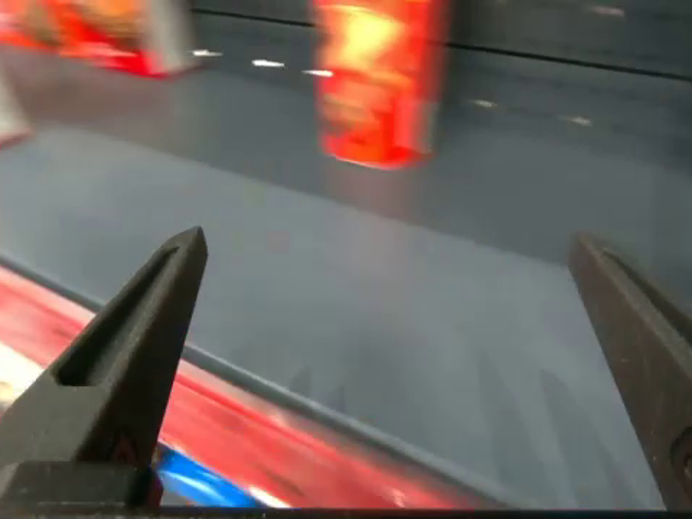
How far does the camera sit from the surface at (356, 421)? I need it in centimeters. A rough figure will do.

about 17 centimeters

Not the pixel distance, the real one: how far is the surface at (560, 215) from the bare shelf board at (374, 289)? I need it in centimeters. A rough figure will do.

about 12 centimeters

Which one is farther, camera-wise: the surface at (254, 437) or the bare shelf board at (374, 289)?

the bare shelf board at (374, 289)

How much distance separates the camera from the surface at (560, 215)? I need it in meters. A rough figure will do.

about 0.27 meters

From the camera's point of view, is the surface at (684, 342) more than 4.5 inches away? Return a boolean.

false

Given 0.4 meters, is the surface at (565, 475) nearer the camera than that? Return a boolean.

true

